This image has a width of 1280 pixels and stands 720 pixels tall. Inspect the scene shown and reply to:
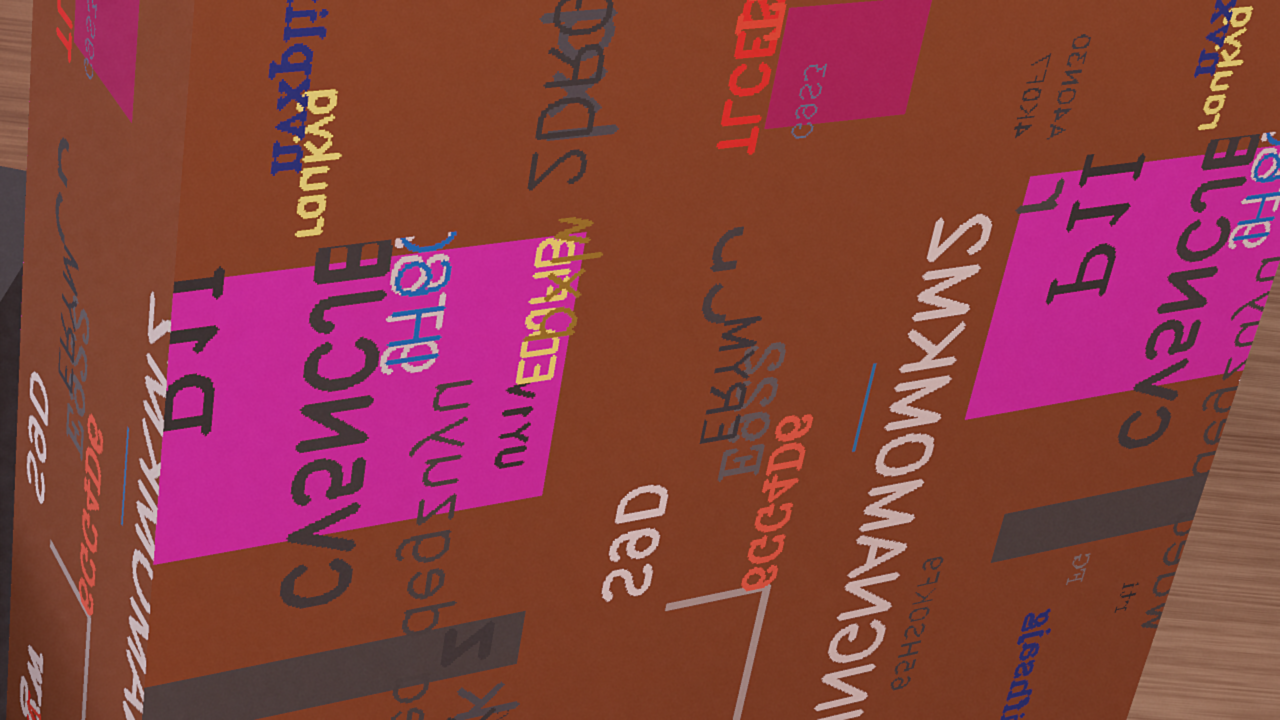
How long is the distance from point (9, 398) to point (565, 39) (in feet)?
0.554

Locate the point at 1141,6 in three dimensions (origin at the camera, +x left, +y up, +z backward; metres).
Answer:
(-0.069, 0.049, -0.356)

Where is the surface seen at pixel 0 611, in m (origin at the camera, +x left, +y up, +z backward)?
(0.115, -0.045, -0.464)

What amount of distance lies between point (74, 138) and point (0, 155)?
39.0 centimetres

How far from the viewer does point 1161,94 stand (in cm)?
36.7

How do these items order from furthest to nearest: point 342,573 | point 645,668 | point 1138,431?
point 1138,431 > point 645,668 > point 342,573

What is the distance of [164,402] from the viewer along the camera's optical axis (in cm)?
31.2

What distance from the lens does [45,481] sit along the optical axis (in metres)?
0.364

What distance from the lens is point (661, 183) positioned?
0.331 m

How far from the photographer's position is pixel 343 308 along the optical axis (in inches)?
12.50

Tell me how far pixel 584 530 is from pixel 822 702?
6.7cm

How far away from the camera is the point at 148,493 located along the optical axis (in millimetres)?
323

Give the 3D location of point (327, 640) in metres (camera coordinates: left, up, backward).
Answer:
(0.042, -0.038, -0.347)

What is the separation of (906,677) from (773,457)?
6.1cm

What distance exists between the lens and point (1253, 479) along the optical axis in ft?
6.039

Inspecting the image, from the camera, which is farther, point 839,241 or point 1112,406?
point 1112,406

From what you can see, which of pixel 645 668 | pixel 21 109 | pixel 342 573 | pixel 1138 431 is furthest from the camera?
pixel 21 109

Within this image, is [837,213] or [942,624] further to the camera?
[942,624]

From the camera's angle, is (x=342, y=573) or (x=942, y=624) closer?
(x=342, y=573)

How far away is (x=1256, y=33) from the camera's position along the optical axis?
0.370 m

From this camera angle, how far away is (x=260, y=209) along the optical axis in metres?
0.304

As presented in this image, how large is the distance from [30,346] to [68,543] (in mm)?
28

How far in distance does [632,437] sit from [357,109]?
0.238 ft
